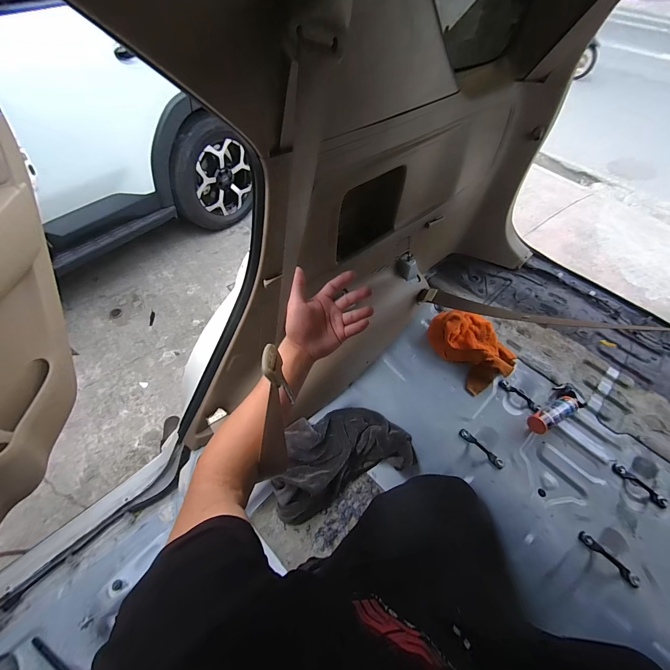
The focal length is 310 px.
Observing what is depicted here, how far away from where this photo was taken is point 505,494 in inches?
29.33

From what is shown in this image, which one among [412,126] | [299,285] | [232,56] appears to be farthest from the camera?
[412,126]

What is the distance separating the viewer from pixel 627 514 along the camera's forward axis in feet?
2.343

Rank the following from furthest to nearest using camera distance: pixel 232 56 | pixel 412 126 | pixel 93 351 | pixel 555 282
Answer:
1. pixel 93 351
2. pixel 555 282
3. pixel 412 126
4. pixel 232 56

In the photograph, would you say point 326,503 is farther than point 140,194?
No

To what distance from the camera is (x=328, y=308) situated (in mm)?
494

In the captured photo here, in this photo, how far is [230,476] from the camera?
1.209 feet

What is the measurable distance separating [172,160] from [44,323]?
138.3 cm

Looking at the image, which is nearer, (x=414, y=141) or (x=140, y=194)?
(x=414, y=141)

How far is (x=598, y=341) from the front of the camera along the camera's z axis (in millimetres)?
999

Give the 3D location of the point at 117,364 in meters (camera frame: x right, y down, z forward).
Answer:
(-1.167, 0.159, 1.652)

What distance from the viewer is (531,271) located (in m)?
1.156

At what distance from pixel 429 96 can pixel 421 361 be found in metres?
0.637

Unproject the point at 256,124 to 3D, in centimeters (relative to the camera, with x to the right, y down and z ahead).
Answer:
(-10.3, -27.5, 40.1)

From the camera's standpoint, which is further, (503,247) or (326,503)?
(503,247)

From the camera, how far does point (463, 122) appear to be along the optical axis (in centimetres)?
70.5

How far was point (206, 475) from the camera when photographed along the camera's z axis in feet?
1.192

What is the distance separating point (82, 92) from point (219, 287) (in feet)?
3.448

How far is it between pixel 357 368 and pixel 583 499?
24.29 inches

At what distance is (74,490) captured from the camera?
1.313m

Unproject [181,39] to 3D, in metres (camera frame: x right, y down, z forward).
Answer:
(-0.153, -0.296, 0.308)

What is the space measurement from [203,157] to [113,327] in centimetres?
116.3

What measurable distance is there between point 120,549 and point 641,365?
1581 mm
